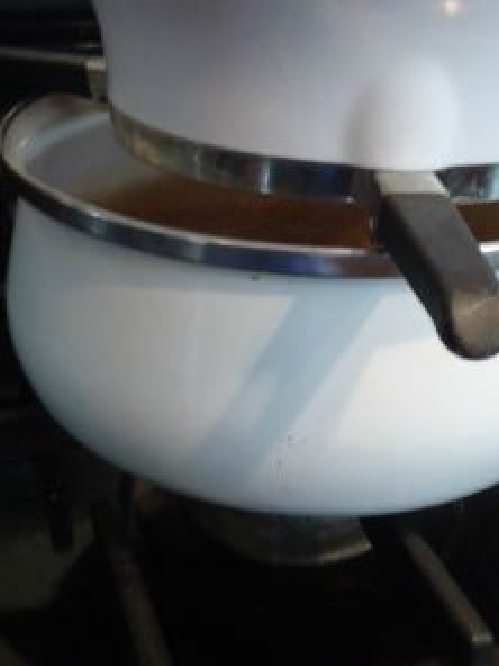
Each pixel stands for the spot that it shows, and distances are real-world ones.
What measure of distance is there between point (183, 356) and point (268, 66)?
0.08 meters

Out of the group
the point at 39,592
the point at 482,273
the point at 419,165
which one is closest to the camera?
the point at 482,273

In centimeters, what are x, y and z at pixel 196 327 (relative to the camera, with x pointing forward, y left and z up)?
(29, 1, 0)

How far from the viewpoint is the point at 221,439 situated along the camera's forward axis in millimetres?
298

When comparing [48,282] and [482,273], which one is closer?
[482,273]

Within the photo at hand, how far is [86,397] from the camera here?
0.32 metres

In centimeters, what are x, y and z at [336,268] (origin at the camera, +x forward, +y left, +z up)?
(27, -2, 2)

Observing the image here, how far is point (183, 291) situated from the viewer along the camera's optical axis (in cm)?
29

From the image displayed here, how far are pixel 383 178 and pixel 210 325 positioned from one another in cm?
6

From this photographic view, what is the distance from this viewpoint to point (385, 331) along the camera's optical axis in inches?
11.3

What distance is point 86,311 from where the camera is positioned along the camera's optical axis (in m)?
0.31

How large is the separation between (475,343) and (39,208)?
0.14 meters

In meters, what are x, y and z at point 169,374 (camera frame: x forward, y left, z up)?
(0.30, 0.02, -0.01)

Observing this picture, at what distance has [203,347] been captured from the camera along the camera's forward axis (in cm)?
29

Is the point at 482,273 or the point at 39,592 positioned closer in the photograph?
the point at 482,273

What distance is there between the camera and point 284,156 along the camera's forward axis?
28 centimetres

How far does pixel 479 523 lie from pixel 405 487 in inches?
3.1

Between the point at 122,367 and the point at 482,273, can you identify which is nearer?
the point at 482,273

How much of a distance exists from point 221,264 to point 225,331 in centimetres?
2

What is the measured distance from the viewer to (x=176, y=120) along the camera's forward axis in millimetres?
295

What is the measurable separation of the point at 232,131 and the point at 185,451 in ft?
0.28

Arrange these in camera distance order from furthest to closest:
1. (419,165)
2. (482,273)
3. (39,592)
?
(39,592) > (419,165) > (482,273)

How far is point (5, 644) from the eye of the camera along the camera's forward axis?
0.95ft
